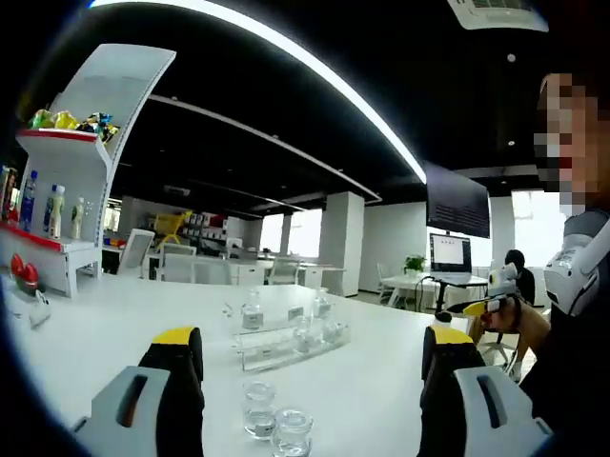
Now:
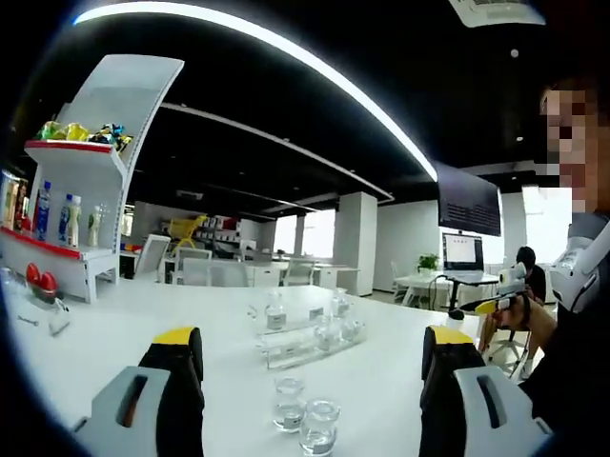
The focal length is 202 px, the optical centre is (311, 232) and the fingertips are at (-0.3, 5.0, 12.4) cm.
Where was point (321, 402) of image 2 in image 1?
[292, 412]
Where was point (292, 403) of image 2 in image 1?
[263, 409]
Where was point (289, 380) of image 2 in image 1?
[259, 385]
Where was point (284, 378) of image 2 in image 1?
[254, 383]
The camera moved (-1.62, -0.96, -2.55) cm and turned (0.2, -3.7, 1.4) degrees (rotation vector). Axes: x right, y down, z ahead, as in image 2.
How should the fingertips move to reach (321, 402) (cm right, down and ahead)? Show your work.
Match in image 1: (292, 412)
Lens distortion: too large to triangulate
Depth by eye ≈ 16.3 cm
Right of the camera ≈ 1.2 cm
Down from the camera ≈ 18.8 cm
From the fingertips = (right, down, depth) − fingertips = (1.2, 18.8, 16.3) − (-0.3, 5.0, 12.4) = (1.5, 13.8, 3.9) cm
Between the fingers? no
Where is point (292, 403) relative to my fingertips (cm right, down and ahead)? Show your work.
Match in image 1: (263, 409)
Lens distortion: too large to triangulate
Depth by eye ≈ 18.7 cm
Right of the camera ≈ -2.4 cm
Down from the camera ≈ 21.8 cm
From the fingertips = (right, down, depth) − fingertips = (-2.4, 21.8, 18.7) − (-0.3, 5.0, 12.4) = (-2.1, 16.8, 6.3) cm
Between the fingers? no
